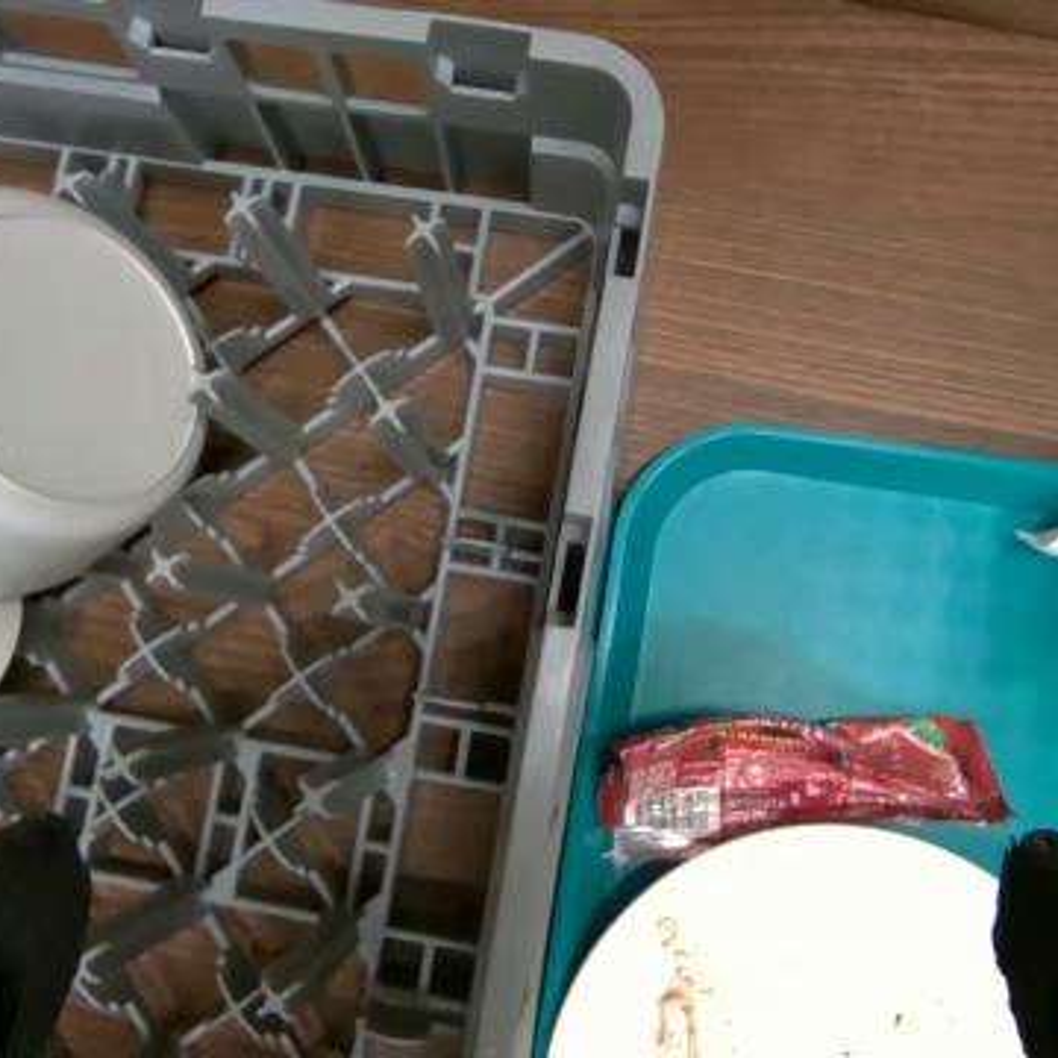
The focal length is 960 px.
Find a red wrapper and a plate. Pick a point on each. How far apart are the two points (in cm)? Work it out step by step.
Red wrapper: at (715, 780), depth ≈ 31.2 cm
Plate: at (800, 950), depth ≈ 31.6 cm
Offset in the image plane ≈ 6.5 cm
Depth offset = 31.6 - 31.2 = 0.4 cm
Total distance = sqrt(offset in the image plane^2 + depth offset^2) = sqrt(6.5^2 + 0.4^2) = 6.5 cm
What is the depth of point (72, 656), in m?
0.338
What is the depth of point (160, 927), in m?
0.299
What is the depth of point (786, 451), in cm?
34.3
